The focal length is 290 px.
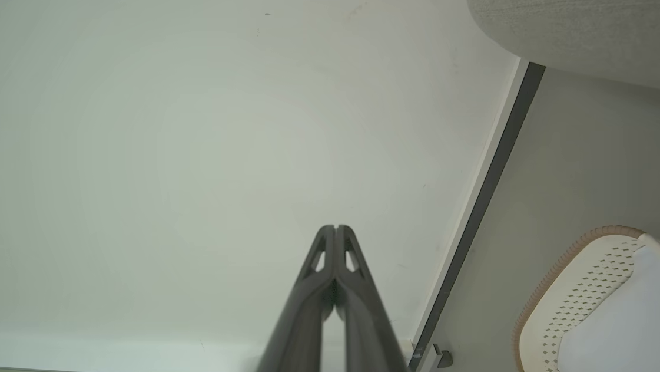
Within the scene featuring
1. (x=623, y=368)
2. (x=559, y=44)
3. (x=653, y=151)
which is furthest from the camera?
(x=653, y=151)

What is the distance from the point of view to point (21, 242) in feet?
2.529

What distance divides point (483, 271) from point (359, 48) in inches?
25.76

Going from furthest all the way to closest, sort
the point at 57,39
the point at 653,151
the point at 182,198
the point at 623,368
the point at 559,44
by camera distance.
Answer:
the point at 182,198 → the point at 57,39 → the point at 653,151 → the point at 623,368 → the point at 559,44

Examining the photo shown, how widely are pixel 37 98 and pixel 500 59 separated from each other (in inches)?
38.46

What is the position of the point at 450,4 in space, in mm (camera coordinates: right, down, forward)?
(229, -347, 571)

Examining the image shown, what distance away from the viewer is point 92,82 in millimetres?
605

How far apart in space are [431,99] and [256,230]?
54.6 cm

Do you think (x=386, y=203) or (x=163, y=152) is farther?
(x=386, y=203)

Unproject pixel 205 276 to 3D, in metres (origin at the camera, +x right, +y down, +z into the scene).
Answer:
(-0.376, 0.273, 0.859)

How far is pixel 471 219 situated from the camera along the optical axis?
79.4cm

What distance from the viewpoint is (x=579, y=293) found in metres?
0.400

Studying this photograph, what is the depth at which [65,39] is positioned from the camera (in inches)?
22.30

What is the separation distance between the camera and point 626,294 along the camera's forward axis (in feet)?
1.213

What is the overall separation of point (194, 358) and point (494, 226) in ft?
3.743

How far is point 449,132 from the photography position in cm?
68.9

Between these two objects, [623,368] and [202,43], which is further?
[202,43]

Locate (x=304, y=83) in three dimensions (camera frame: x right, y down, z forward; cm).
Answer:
(-5.3, -21.2, 62.6)

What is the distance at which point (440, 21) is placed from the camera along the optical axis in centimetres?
58.4

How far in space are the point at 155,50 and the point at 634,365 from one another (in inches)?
36.78

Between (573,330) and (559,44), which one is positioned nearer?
(559,44)

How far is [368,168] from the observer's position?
721 mm

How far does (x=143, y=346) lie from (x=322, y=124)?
102.6 cm
